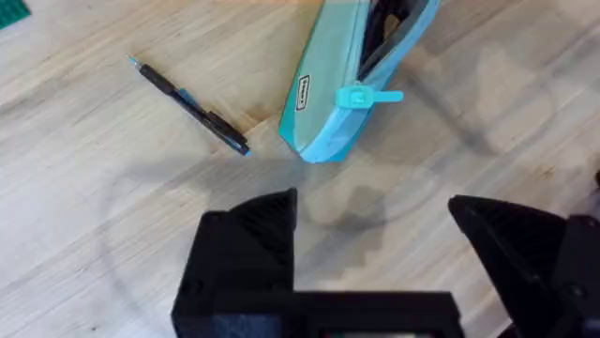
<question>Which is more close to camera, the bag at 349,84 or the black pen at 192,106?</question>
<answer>the bag</answer>
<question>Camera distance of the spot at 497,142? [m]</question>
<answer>0.418m</answer>
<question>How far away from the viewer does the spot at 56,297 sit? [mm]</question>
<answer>306mm</answer>
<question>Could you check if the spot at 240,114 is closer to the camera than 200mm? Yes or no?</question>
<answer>no</answer>
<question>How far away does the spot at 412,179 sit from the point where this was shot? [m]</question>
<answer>0.390m</answer>
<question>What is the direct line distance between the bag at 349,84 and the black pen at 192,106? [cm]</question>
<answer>15.7cm</answer>
